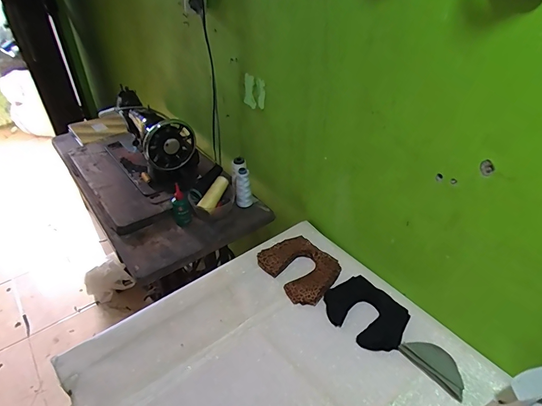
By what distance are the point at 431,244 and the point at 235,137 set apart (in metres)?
0.636

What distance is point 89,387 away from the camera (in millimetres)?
607

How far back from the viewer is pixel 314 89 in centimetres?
74.1

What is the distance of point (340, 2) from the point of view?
604 mm

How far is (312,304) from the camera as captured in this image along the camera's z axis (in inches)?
28.59

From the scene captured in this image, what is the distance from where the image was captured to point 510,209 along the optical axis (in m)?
0.518

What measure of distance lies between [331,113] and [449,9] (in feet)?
0.924

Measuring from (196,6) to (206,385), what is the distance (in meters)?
0.840

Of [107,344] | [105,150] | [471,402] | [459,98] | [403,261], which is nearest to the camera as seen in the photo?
[459,98]

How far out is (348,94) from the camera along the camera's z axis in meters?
0.669

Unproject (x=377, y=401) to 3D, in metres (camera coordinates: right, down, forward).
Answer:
(0.173, 0.323, 0.580)

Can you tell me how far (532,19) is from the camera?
16.15 inches

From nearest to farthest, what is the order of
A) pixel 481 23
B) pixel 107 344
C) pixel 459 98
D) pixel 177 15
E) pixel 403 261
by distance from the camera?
pixel 481 23 → pixel 459 98 → pixel 107 344 → pixel 403 261 → pixel 177 15

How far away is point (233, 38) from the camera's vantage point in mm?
895

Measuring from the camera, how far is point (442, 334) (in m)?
0.660

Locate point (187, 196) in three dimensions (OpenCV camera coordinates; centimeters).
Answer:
(-21.8, -1.6, 93.0)

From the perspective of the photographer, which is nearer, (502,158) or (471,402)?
(502,158)

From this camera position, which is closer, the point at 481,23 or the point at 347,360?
the point at 481,23

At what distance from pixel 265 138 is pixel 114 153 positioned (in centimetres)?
56.3

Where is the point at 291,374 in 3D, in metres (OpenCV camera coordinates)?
(0.036, 0.294, 0.611)

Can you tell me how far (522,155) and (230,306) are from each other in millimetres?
559

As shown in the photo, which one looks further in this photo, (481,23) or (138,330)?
(138,330)

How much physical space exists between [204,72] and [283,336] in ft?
3.098
